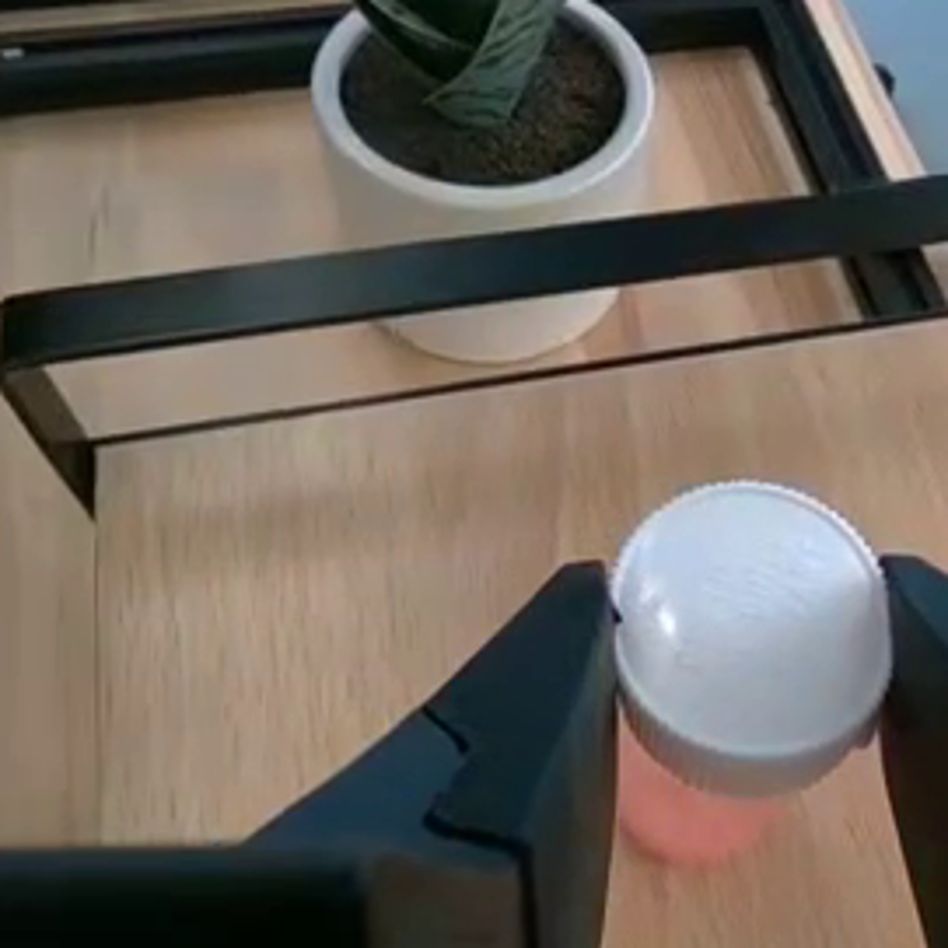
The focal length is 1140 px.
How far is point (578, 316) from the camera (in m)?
0.356
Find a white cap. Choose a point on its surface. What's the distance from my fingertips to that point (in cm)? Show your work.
Where the fingertips would meet: at (752, 608), depth ~ 10.9 cm
White cap: at (746, 624), depth ~ 10.1 cm
Ahead = object depth - fingertip depth = 10.1 - 10.9 = -0.8 cm
Right of the fingertips ~ -0.1 cm
Down from the fingertips ~ 0.0 cm
Straight-line distance = sqrt(ahead**2 + right**2 + down**2) = sqrt((-0.8)**2 + (-0.1)**2 + 0.0**2) = 0.8 cm
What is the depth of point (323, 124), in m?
0.305
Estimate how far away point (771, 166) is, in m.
0.412
